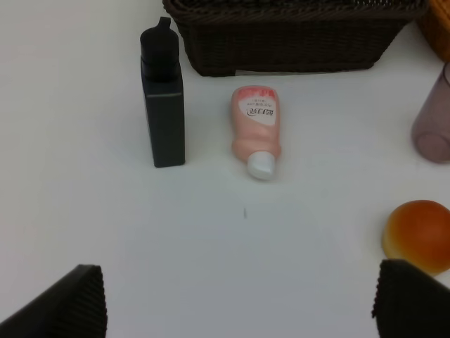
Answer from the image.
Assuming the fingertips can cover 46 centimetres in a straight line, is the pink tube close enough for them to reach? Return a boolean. True
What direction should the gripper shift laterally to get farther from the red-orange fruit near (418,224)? left
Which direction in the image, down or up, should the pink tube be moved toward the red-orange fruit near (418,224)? down
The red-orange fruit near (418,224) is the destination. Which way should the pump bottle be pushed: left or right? right
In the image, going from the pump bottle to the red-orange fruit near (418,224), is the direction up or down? down
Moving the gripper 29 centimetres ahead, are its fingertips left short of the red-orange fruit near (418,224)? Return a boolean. False
